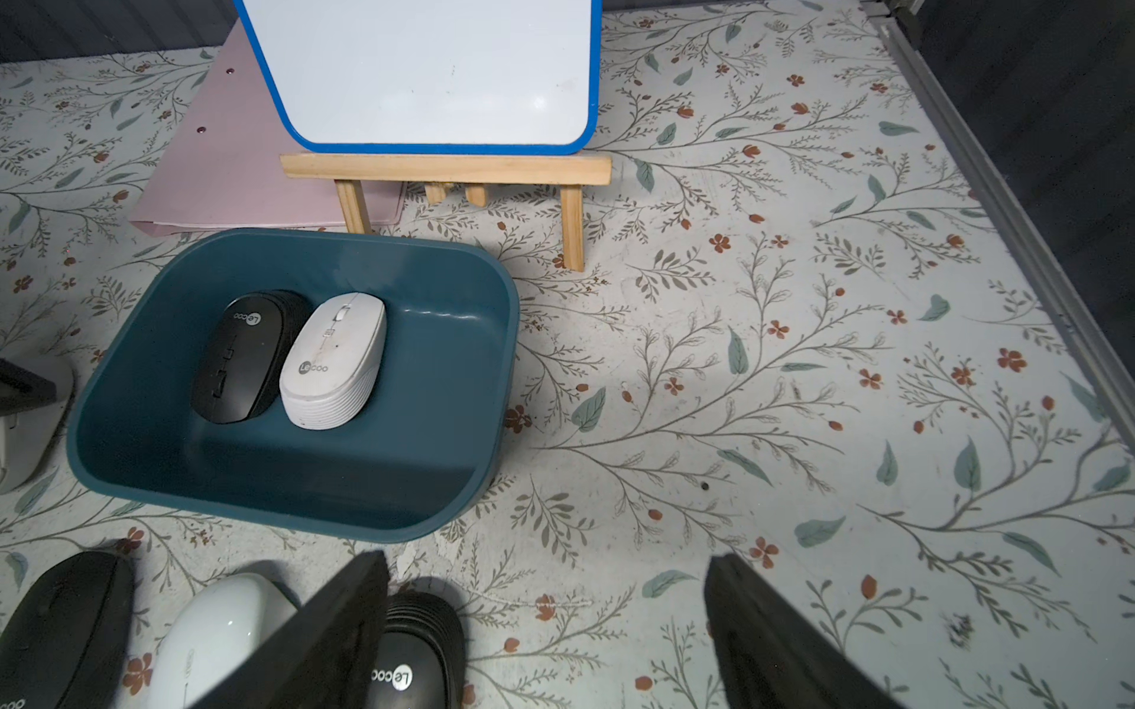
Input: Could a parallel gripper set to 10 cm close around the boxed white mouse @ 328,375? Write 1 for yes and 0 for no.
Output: 1
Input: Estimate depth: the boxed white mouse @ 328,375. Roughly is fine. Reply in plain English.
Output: By my estimate, the boxed white mouse @ 328,375 is 26 cm from the camera.
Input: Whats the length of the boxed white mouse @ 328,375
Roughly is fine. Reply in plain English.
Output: A ruler laid along the boxed white mouse @ 328,375 would read about 10 cm.
